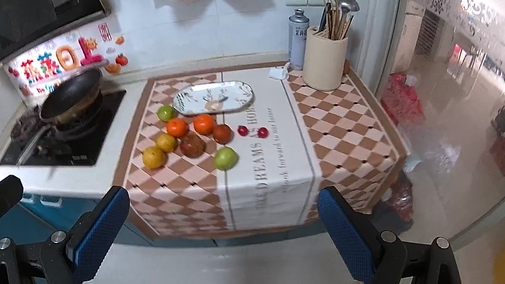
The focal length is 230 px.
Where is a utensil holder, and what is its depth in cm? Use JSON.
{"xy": [325, 62], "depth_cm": 68.2}
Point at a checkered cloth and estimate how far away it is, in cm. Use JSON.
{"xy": [342, 130], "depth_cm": 62.1}
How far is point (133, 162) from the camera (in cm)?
63.5
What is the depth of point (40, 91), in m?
0.963
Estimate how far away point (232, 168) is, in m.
0.583
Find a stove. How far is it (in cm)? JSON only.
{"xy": [59, 138], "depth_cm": 74.6}
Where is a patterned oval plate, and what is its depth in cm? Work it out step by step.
Position in the image: (214, 99)
Endpoints: (172, 101), (254, 95)
Size in pixels = sqrt((254 - 172)**2 + (101 - 95)**2) = 82 px
Physical size ~ 28.3 cm
Distance = focal length * physical size / size in pixels = 230 * 28.3 / 82 = 79.4 cm
